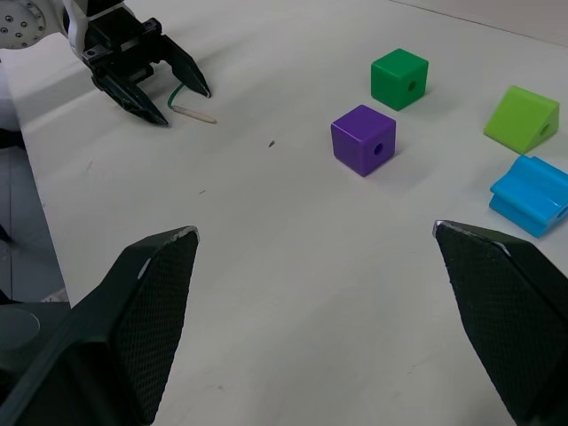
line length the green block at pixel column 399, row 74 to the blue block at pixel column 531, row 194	11.7 centimeters
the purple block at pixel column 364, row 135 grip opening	4.2 centimeters
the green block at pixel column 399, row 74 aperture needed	4.5 centimeters
